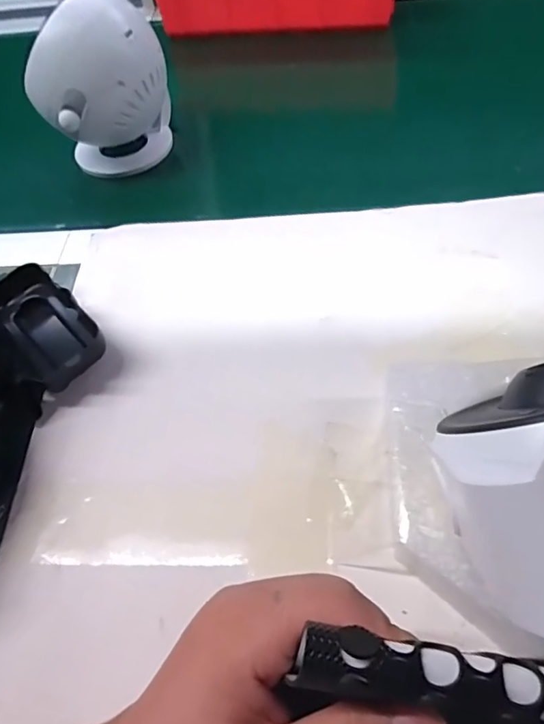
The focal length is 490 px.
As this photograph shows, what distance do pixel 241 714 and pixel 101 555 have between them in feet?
0.497

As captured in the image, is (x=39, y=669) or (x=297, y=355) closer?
(x=39, y=669)

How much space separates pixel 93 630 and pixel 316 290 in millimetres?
244

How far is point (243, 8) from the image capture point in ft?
1.846

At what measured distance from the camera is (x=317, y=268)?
0.356m

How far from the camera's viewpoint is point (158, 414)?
12.26 inches

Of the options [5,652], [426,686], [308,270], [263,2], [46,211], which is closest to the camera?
[426,686]

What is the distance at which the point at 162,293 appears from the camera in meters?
0.366

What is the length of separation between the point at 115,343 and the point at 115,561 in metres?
0.143

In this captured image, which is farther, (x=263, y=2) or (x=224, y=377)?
(x=263, y=2)

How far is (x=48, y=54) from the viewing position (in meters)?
0.360

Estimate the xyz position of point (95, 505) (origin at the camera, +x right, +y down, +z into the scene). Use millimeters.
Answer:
(-99, 81, 279)

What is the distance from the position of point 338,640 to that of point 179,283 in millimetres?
286

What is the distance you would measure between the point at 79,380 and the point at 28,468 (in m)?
0.062

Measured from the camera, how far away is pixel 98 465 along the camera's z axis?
29.2 centimetres

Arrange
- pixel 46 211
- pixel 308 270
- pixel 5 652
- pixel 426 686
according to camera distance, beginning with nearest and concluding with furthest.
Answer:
pixel 426 686 < pixel 5 652 < pixel 308 270 < pixel 46 211

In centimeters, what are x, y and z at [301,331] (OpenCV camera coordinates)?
(2.0, -2.0, 33.4)

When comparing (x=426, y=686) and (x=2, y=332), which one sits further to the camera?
(x=2, y=332)

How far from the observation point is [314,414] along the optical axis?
0.986 feet

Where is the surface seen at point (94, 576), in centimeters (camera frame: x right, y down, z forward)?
(-9.4, 11.4, 26.3)

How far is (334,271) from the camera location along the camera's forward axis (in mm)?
354

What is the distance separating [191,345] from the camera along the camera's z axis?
33.7 cm

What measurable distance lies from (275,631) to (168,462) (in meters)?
0.166
